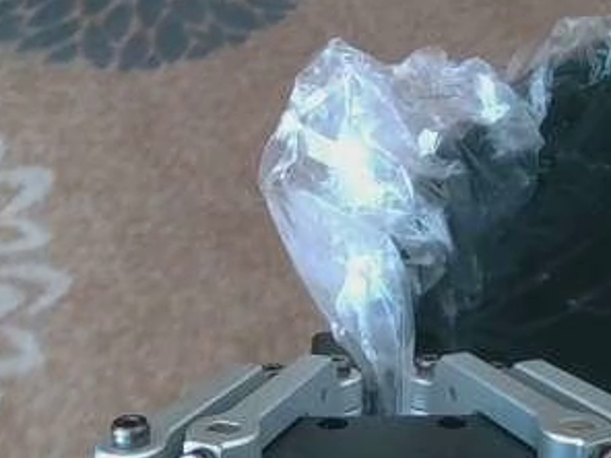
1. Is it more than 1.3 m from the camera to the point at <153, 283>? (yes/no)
No.
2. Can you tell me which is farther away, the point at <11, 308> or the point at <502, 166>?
The point at <11, 308>.
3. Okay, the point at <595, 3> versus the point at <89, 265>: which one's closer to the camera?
The point at <89, 265>.
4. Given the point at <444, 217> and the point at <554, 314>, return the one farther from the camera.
The point at <554, 314>.
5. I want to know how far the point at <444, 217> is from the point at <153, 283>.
Approximately 0.432 m.
